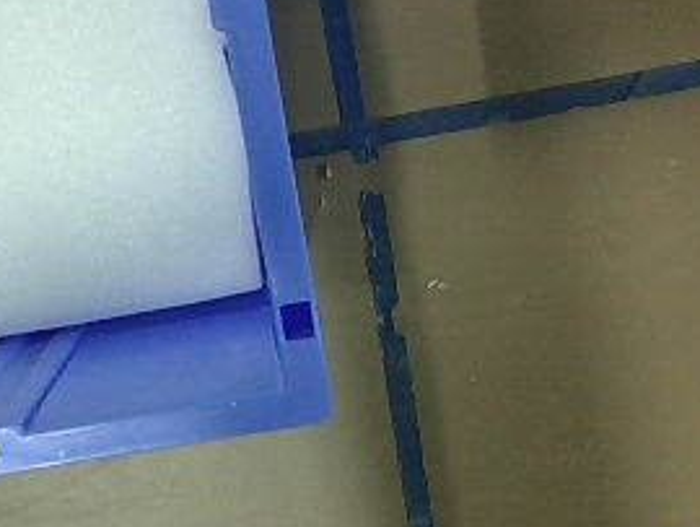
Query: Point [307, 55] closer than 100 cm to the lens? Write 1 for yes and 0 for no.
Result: 1
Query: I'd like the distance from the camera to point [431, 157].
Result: About 45.9 cm.
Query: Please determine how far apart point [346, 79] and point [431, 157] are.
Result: Somewhere around 4.4 cm.
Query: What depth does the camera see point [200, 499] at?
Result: Roughly 47.3 cm from the viewpoint.
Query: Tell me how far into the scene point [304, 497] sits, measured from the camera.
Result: About 47.6 cm.
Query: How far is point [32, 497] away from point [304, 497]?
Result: It's about 10.9 cm.
